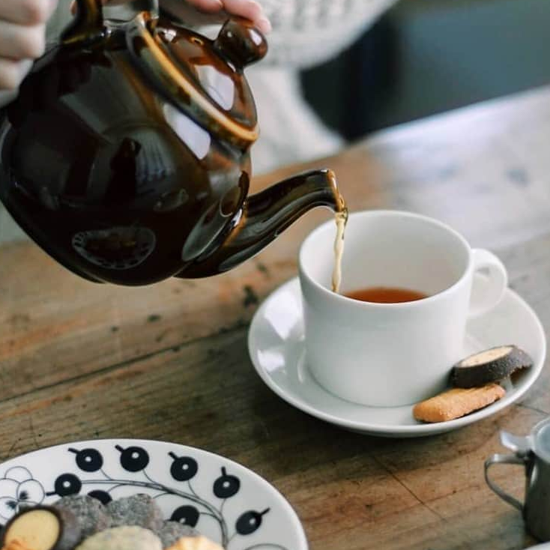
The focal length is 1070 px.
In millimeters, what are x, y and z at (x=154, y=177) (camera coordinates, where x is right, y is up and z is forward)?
(-76, 61, 673)

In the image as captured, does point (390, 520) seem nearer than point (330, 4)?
Yes

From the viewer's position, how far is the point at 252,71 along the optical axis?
1.39 meters

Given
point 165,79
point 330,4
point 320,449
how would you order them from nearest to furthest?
1. point 165,79
2. point 320,449
3. point 330,4

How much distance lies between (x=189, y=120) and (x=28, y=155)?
104 mm

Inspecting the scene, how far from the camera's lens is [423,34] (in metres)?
2.79

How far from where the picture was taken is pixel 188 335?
37.4 inches

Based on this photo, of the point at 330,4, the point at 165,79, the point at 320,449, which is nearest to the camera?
the point at 165,79

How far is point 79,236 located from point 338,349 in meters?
0.23

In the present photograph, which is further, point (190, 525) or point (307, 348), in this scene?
point (307, 348)

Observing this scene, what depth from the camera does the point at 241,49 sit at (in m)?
0.71

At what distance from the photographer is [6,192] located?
27.6 inches

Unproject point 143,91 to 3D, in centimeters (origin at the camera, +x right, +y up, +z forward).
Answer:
(-8, 11, 66)

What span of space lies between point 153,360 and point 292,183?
0.23m

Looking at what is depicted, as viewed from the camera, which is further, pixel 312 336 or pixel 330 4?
pixel 330 4

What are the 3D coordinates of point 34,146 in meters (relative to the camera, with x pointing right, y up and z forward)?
(-0.15, 0.08, 0.67)

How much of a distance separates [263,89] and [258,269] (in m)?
0.44

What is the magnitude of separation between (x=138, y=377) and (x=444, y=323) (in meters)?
0.26

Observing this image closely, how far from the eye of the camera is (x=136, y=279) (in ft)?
2.40

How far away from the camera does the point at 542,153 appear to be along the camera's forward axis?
119 cm

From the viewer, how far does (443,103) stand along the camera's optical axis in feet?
8.54

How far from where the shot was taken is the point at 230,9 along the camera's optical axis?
2.69ft

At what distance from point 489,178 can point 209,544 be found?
0.63 meters
